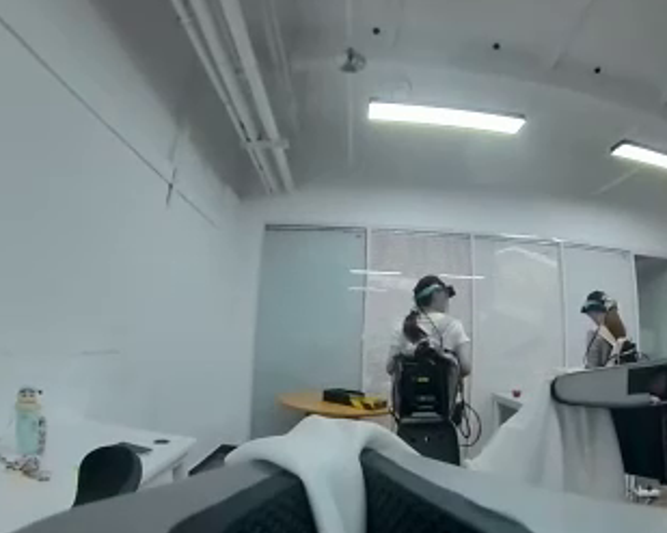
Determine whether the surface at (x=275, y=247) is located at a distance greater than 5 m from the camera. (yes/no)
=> No.
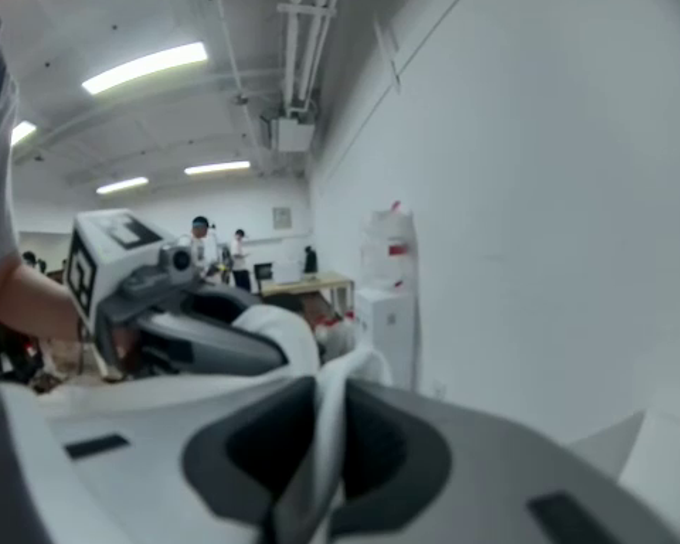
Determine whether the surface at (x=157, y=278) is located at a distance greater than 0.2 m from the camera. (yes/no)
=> No.
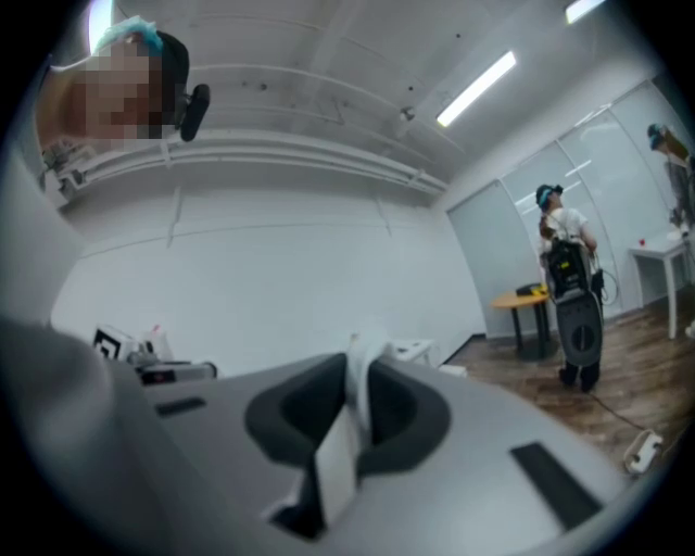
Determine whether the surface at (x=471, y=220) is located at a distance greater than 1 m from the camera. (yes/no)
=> Yes.
